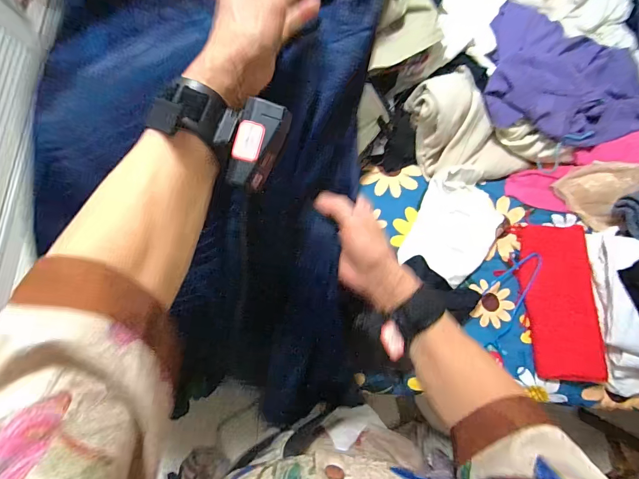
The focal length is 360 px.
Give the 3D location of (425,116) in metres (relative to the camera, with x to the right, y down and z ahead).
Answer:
(0.243, -0.283, 0.826)

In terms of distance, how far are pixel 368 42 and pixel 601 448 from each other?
147.6 cm

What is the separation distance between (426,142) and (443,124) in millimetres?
60

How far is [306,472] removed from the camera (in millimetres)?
265

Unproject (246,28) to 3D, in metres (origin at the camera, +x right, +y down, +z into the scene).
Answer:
(-0.055, -0.159, 0.272)

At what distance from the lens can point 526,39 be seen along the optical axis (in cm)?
81.8

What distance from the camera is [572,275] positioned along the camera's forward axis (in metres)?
0.822

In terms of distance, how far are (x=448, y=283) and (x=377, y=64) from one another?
0.507 meters

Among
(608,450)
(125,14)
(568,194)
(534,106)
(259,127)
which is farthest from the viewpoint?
(608,450)

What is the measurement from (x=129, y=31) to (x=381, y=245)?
33.1 cm

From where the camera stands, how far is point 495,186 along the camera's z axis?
0.902 meters

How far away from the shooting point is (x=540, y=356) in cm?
86.3

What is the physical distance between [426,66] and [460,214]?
0.356 meters

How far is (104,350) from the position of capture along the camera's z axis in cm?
19.6

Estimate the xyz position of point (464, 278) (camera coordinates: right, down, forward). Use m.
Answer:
(0.342, 0.090, 0.850)

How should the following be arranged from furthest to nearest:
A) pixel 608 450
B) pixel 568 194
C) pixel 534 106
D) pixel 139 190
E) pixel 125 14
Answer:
pixel 608 450 → pixel 568 194 → pixel 534 106 → pixel 125 14 → pixel 139 190

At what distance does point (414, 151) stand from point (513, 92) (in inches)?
9.77

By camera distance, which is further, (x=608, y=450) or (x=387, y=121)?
(x=608, y=450)

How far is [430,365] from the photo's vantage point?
361 millimetres

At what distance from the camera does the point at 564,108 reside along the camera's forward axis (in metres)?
0.809

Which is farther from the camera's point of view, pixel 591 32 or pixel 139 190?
pixel 591 32

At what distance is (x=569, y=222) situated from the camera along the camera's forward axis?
890 mm

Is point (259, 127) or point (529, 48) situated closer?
point (259, 127)
